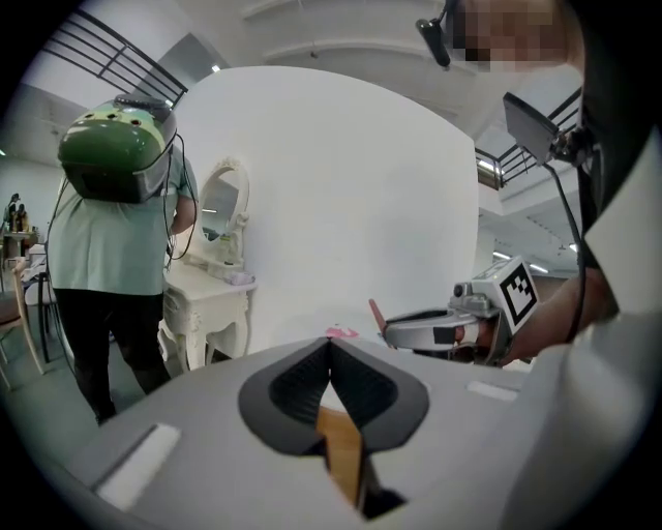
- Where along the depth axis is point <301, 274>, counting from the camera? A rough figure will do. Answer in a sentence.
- That's 884 millimeters.
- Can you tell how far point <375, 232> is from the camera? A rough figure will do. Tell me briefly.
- Maybe 809 millimeters.
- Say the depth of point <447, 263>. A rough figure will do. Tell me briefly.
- Roughly 739 millimeters.
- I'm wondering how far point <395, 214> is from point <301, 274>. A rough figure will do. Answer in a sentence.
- It's about 622 millimeters.
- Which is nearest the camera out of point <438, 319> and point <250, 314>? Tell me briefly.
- Point <438, 319>.
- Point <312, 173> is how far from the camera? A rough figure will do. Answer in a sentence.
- I'd say 873 millimeters.
